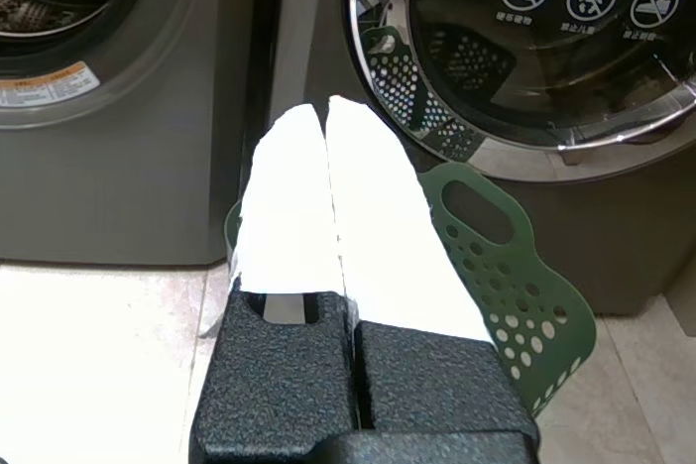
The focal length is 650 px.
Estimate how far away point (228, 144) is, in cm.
93.1
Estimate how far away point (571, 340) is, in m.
0.727
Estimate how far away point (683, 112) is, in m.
0.797
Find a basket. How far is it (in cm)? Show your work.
Position in the image: (524, 285)
Opposite edges: (459, 164), (567, 377)
Size in pixels = sqrt((567 - 459)^2 + (377 - 164)^2) = 239 px
Actual size ≈ 26.7 cm
Distance = focal length * actual size / size in pixels = 650 * 26.7 / 239 = 72.6 cm
